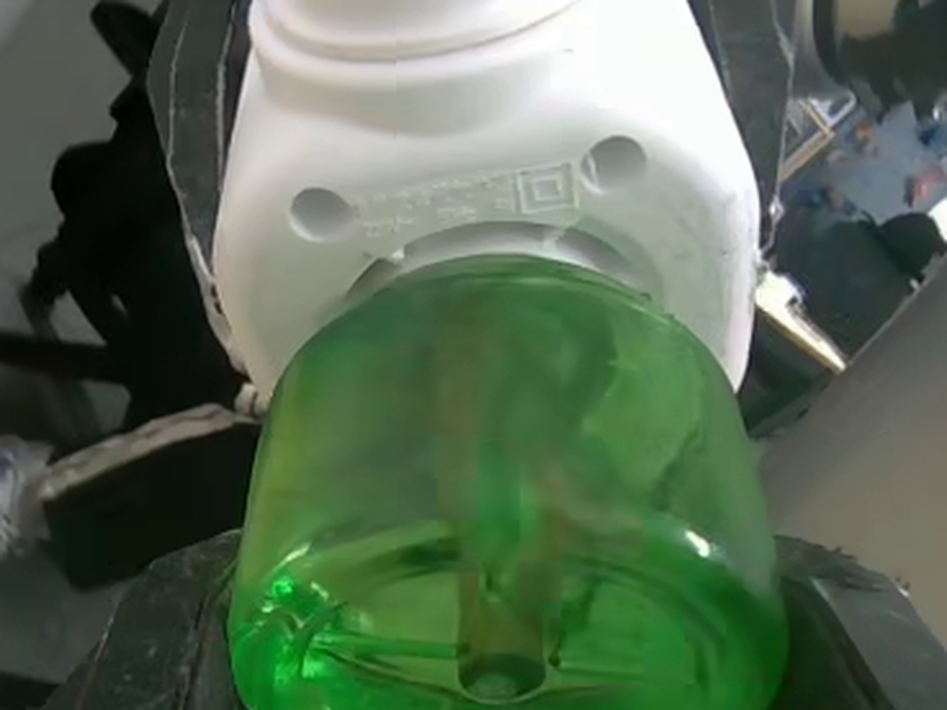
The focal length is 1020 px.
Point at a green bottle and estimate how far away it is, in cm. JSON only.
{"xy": [508, 595], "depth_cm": 7.1}
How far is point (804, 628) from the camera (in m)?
0.072
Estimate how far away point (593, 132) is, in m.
0.083
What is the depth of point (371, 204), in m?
0.088
